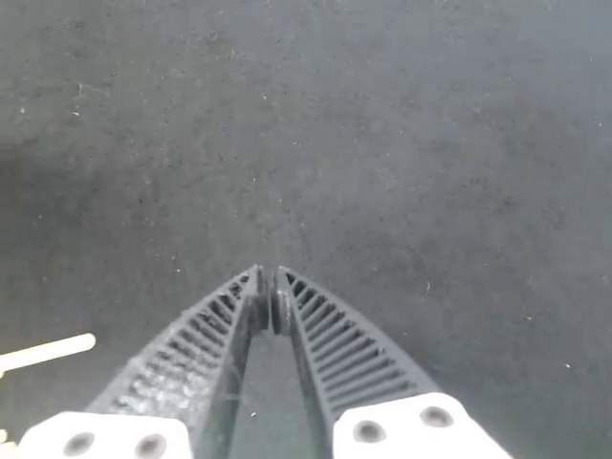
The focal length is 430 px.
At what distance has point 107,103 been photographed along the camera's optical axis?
0.202 metres

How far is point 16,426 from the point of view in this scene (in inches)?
6.17

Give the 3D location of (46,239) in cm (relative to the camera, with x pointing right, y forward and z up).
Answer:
(-11.2, 18.1, -0.4)

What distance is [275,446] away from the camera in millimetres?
154

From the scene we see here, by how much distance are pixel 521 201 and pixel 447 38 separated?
0.088 meters

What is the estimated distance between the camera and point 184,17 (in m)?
0.218

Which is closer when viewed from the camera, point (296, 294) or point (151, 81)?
point (296, 294)

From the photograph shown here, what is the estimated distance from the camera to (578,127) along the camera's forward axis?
192 mm

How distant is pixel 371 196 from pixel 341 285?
40 mm

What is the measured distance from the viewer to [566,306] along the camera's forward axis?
0.544 ft

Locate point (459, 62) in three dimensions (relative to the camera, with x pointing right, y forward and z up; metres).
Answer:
(0.068, 0.204, 0.079)

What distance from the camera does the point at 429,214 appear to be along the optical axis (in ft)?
0.589

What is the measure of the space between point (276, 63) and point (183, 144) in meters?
0.060

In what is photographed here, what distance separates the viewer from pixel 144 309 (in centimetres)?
16.9

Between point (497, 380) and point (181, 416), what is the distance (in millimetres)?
122

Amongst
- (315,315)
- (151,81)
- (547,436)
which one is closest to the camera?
(315,315)

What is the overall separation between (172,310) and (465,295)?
0.114m

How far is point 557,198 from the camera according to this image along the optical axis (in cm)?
18.1

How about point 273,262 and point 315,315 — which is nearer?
point 315,315

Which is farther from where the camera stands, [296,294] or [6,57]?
[6,57]

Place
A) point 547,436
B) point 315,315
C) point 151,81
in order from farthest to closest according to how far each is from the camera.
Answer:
1. point 151,81
2. point 547,436
3. point 315,315

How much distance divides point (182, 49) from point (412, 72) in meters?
0.112

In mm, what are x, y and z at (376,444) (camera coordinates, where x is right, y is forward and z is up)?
(10, 75, -37)
